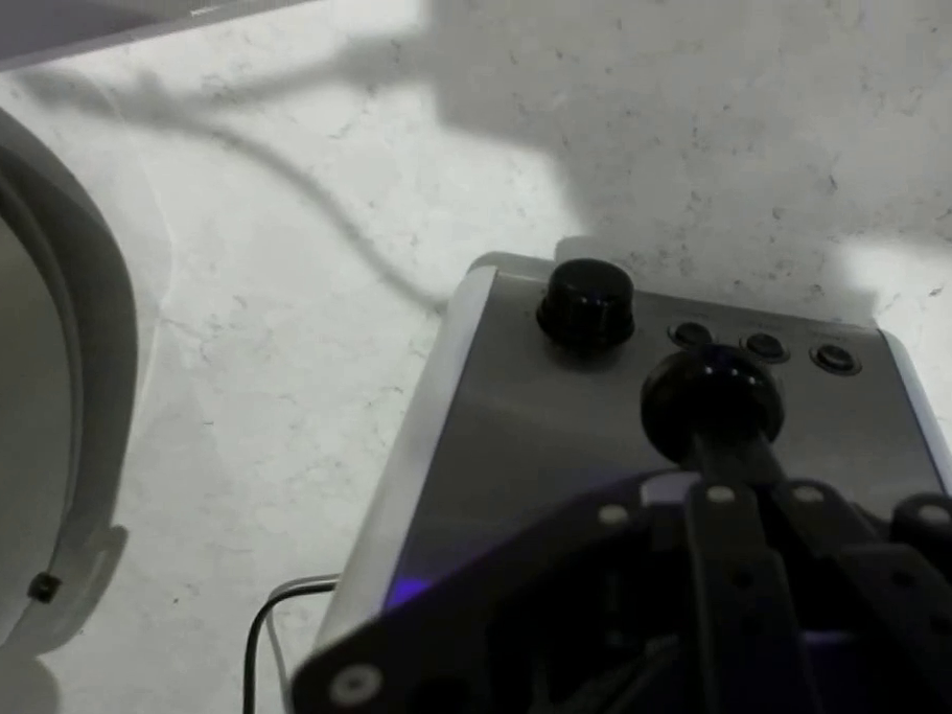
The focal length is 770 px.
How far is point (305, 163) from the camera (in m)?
0.263
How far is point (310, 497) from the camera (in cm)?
36.6
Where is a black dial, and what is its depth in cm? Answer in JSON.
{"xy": [587, 304], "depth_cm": 21.9}
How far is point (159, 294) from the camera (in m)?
0.302
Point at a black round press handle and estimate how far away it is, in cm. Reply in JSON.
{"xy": [713, 401], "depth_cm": 16.7}
